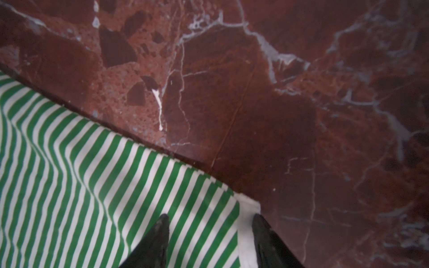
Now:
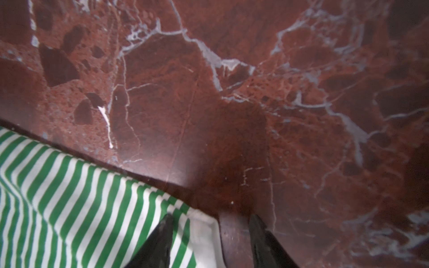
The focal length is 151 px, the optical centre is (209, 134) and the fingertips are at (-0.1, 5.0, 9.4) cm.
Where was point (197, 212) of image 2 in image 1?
[243, 196]
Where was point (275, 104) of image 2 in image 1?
[325, 99]
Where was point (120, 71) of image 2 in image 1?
[178, 57]
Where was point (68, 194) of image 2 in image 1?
[116, 171]
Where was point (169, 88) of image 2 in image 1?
[224, 76]
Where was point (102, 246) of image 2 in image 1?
[146, 224]
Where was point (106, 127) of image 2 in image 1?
[158, 110]
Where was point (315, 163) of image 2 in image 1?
[358, 157]
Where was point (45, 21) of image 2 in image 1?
[108, 4]
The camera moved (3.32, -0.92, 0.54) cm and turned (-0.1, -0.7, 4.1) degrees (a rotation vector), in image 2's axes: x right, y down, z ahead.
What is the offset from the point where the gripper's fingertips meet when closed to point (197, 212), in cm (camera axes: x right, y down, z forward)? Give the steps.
Same point in image 1: (243, 196)
Lens distortion: small
Corrected for the turn = (243, 196) rotated by (0.1, 0.7, -4.1) degrees = (249, 193)
Parallax in x = 249 - 197 = 52 px
Pixels from centre = 249 - 209 = 40 px
Depth = (focal length * move right - pixels from centre * move ahead) / parallax = (151 * 3.32 - 40 * 0.54) / 52 = (501.32 - 21.6) / 52 = 479.72 / 52 = 9.2 cm
Right of the camera ≈ -0.7 cm
Down from the camera ≈ 4.5 cm
From the fingertips = (right, down, depth) - fingertips = (-0.7, 4.5, 9.2) - (-0.1, 5.0, 9.4) = (-0.6, -0.5, -0.2) cm
Would closing now pinch that exact spot? yes
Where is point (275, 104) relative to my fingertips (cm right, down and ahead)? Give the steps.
Same point in image 1: (325, 99)
Lens distortion: small
Corrected for the turn = (325, 99) rotated by (0.1, 0.7, -4.1) degrees = (325, 90)
Parallax in x = 325 - 275 = 50 px
Pixels from centre = 325 - 209 = 116 px
Depth = (focal length * move right - pixels from centre * move ahead) / parallax = (151 * 3.32 - 116 * 0.54) / 50 = (501.32 - 62.64) / 50 = 438.68 / 50 = 8.8 cm
Right of the camera = (x - centre x) * depth / focal length = (275 - 209) * 8.8 / 151 = 3.8 cm
Down from the camera = (y - centre y) * depth / focal length = (104 - 134) * 8.8 / 151 = -1.7 cm
From the fingertips = (right, down, depth) - fingertips = (3.8, -1.7, 8.8) - (-0.1, 5.0, 9.4) = (3.9, -6.7, -0.6) cm
Would closing now pinch that exact spot? no
